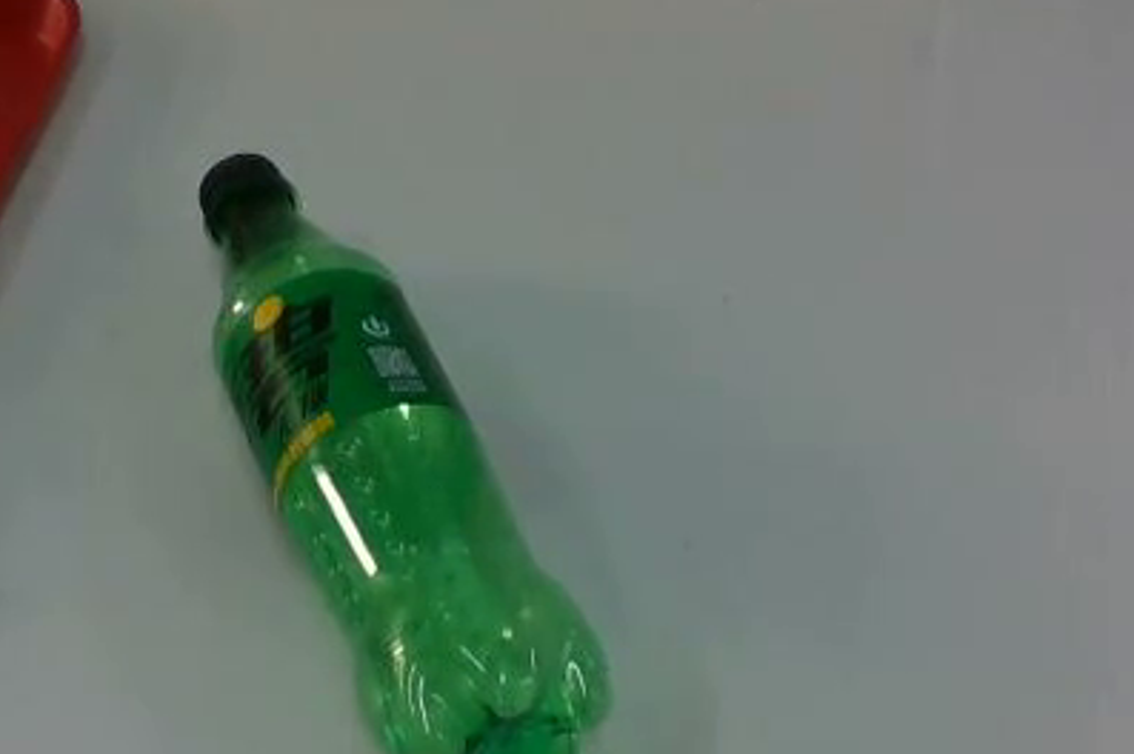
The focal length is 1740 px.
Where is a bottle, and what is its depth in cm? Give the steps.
Location: (481, 661)
Edge pixels: (287, 525), (471, 433)
Apparent span = √((471 - 287)² + (525 - 433)²) = 206 px
Actual span ≈ 5.6 cm
Depth = focal length · actual span / apparent span = 1740 · 5.6 / 206 = 47.3 cm
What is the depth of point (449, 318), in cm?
58.1
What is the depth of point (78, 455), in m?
0.540
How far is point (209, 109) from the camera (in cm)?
65.7
